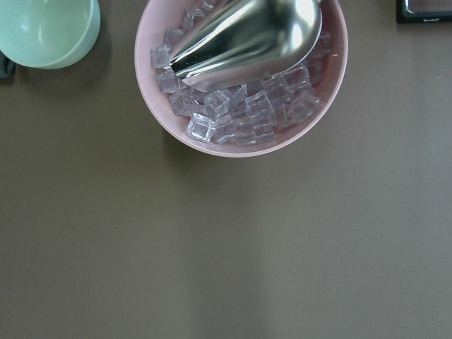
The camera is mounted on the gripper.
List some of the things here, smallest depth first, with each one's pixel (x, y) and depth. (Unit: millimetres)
- metal scoop: [240, 42], 301 mm
- clear ice cube: [302, 107], 324 mm
- clear ice cube: [323, 46], 325 mm
- pink bowl: [158, 15], 327 mm
- clear ice cube: [159, 55], 332 mm
- clear ice cube: [297, 77], 333 mm
- clear ice cube: [168, 82], 338 mm
- clear ice cube: [274, 87], 339 mm
- clear ice cube: [171, 37], 340 mm
- clear ice cube: [263, 133], 342 mm
- clear ice cube: [258, 106], 343 mm
- clear ice cube: [200, 128], 344 mm
- clear ice cube: [216, 102], 345 mm
- clear ice cube: [191, 16], 346 mm
- clear ice cube: [181, 104], 346 mm
- clear ice cube: [224, 128], 349 mm
- light green bowl: [40, 34], 424 mm

